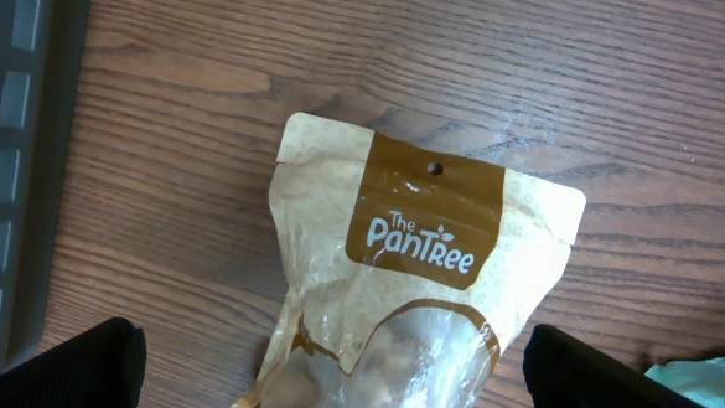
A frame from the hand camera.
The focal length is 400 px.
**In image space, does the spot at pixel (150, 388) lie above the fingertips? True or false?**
false

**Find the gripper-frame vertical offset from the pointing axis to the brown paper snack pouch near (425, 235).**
0.023 m down

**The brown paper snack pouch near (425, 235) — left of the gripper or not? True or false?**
false

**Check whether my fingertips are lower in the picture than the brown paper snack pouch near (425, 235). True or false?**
true

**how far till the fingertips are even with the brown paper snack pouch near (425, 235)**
0.088 m

